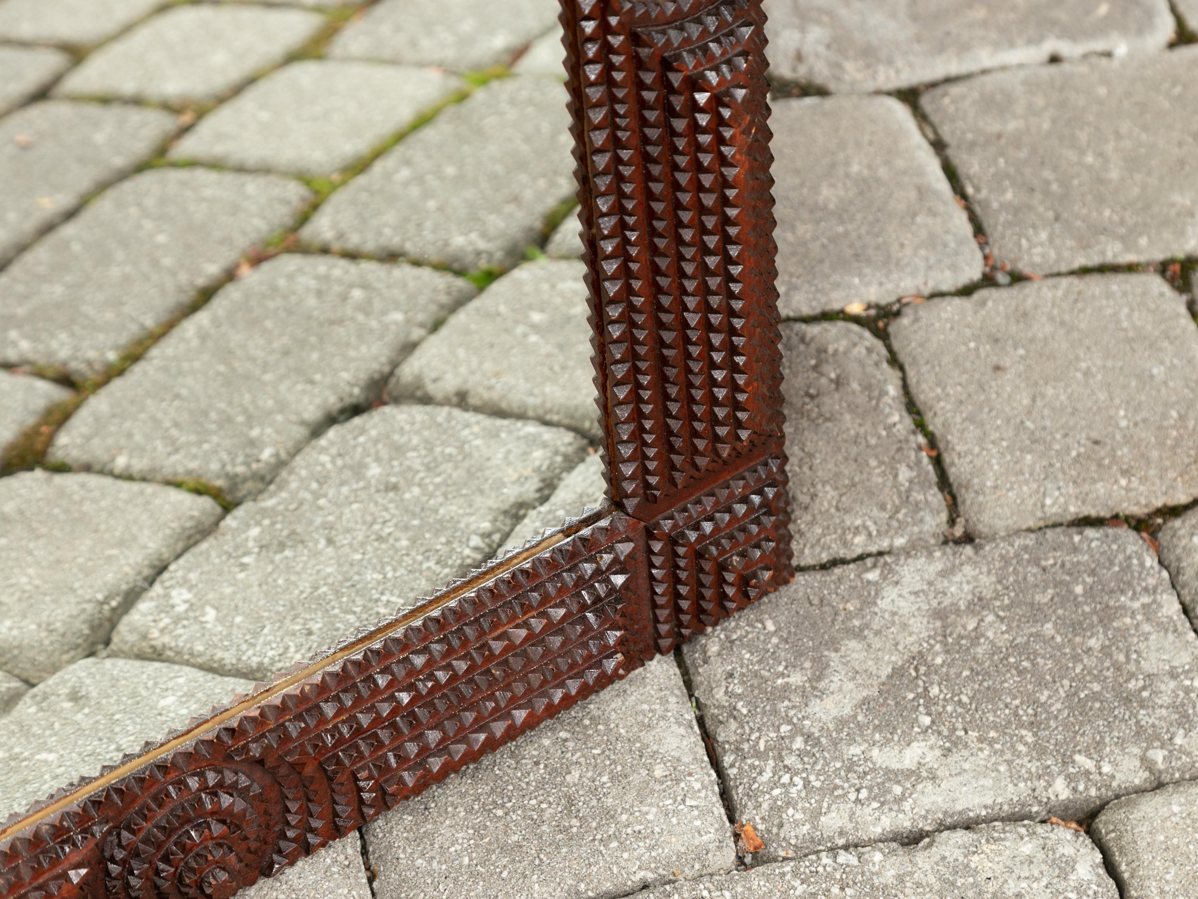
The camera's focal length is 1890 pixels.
From the lens, pixel (1026,615) is about 0.647 metres away.
Taking depth into account, pixel (825,599) and the gray paving stone at pixel (349,536) are 0.176 metres apart.
The distance between the lens and the gray paving stone at pixel (349,536) is 0.695 metres.
The distance from the camera to pixel (692,266) comes out to 0.573 metres.
Along the camera's viewing axis, pixel (904,307) is 0.753 metres out.
In the real scene, pixel (904,307) and pixel (692,266) are separated by 0.202 metres, point to point.
From the viewpoint of this photo, pixel (825,599) is 0.659 metres away.
